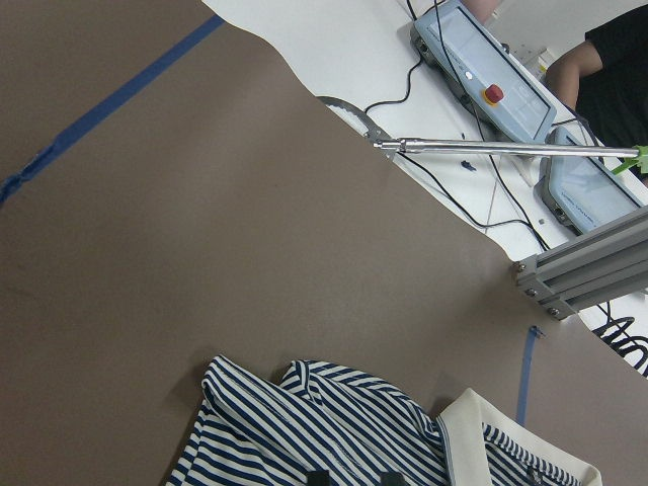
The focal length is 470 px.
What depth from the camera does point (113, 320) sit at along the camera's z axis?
25.9 cm

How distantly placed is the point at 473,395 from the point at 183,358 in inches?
8.66

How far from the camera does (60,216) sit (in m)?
0.267

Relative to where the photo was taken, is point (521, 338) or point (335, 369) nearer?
point (335, 369)

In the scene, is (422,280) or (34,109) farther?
(422,280)

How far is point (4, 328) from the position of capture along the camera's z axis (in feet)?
0.755

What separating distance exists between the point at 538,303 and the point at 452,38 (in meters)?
0.533

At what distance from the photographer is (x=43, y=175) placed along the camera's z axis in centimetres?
27.1

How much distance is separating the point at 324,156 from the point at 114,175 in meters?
0.173

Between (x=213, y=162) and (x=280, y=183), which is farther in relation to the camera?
(x=280, y=183)

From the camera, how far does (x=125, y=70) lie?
332 mm

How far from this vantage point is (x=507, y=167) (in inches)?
30.99

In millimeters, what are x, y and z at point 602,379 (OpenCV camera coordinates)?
(289, 139, 487)

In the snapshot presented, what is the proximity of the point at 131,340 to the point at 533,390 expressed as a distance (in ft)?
1.131

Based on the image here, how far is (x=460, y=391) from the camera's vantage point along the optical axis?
1.238ft

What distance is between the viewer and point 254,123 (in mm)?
376

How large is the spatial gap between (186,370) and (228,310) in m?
0.045

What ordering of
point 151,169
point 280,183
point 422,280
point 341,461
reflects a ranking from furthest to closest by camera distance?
point 422,280 > point 280,183 > point 151,169 > point 341,461

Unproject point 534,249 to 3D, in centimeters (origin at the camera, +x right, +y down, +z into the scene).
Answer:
(32.3, 0.6, 72.6)

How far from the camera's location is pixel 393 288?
38.2cm

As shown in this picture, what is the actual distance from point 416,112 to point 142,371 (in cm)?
58.3

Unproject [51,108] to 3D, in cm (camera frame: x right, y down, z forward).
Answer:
(-16.9, -8.5, 29.0)

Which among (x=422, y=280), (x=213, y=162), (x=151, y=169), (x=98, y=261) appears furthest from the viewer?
(x=422, y=280)
